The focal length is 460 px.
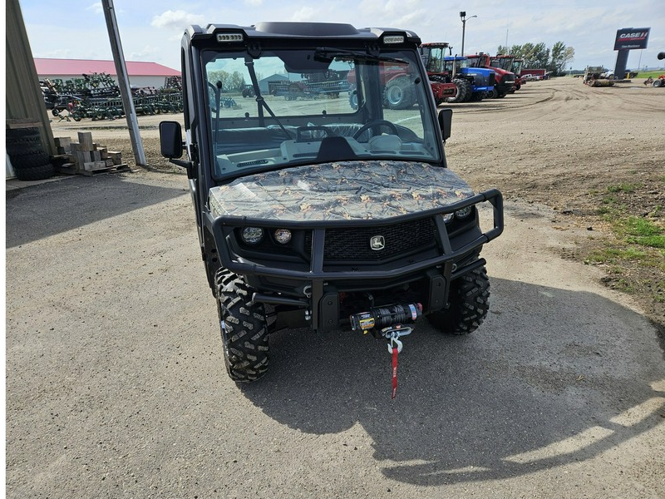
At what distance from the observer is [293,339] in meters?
3.83

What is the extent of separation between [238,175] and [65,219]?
5.74m

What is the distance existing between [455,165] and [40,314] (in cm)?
871

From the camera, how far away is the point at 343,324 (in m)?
2.87

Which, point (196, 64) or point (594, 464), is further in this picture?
point (196, 64)

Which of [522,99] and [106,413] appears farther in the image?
[522,99]

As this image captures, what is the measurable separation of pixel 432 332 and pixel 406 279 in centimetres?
119

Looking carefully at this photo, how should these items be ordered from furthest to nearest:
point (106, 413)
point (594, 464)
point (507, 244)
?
1. point (507, 244)
2. point (106, 413)
3. point (594, 464)

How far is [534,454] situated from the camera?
2611 millimetres

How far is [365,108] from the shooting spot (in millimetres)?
3942

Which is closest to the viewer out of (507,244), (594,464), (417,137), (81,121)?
(594,464)

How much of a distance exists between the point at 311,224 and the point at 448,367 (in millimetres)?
1618

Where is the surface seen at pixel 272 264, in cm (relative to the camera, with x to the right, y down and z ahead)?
(-35, 9, 274)

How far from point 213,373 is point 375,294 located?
4.59ft

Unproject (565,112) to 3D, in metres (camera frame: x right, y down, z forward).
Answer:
(9.66, -5.67, 19.11)

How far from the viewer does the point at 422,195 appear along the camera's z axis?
2.99m

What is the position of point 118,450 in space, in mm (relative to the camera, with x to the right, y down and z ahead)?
(-1274, 1195, 2780)

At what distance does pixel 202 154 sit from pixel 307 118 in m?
0.92

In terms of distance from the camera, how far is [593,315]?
4.10 metres

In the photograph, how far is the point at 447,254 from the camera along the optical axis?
2.87 m

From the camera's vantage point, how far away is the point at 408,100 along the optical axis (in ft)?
12.7

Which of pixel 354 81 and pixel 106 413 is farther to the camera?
pixel 354 81

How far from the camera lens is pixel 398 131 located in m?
3.86
